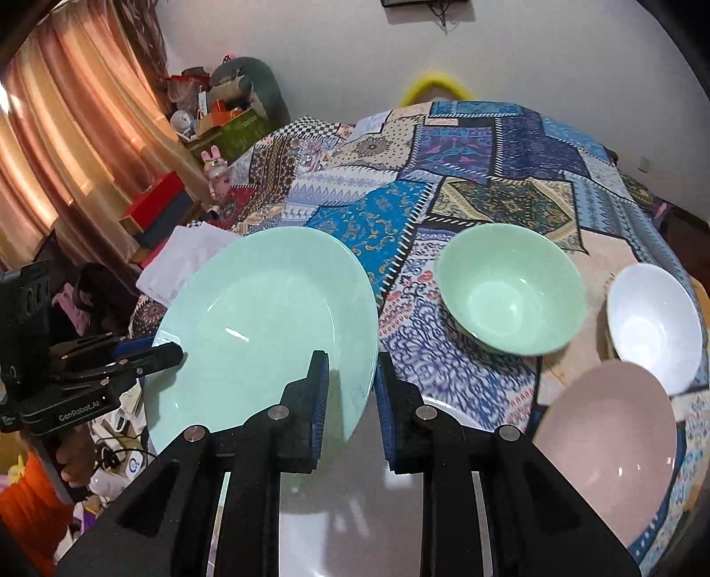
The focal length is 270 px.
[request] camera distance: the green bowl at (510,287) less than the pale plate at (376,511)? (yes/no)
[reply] no
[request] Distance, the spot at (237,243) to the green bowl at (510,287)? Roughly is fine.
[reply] ~26 centimetres
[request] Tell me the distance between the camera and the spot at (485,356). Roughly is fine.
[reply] Looks like 21 centimetres.
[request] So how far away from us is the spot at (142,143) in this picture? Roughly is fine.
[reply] It's about 114 centimetres away.
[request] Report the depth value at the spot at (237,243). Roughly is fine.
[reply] 20 centimetres from the camera.
